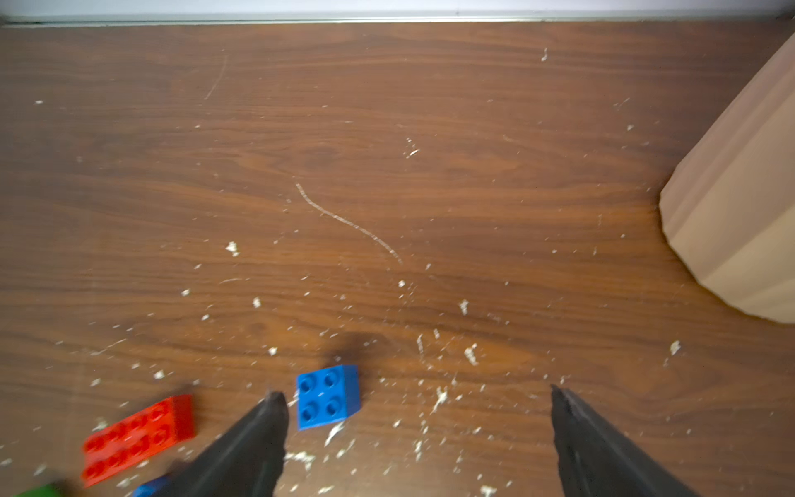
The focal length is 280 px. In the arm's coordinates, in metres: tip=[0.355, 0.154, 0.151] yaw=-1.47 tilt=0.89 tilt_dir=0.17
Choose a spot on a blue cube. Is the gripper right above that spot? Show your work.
Blue cube: at (328, 397)
Spot straight below the gripper: (427, 395)
Gap right in the picture ≈ -0.063 m
Gap up in the picture ≈ -0.001 m
Picture right, in the arm's axes = (cos(yaw), sin(yaw)) = (cos(-1.47), sin(-1.47)) = (0.101, -0.995)
Picture up, in the arm's axes = (-sin(yaw), cos(yaw)) = (0.995, 0.101)
Move = gap right × picture right + gap up × picture up = -0.063 × (0.101, -0.995) + (-0.001) × (0.995, 0.101) = (-0.007, 0.063) m
Target = tip + move = (0.355, 0.154) + (-0.007, 0.063) = (0.348, 0.217) m
Length of the move = √((-0.007)² + 0.063²) = 0.063 m
Lined up (within 0.02 m)? 0.063 ≥ 0.02, so no
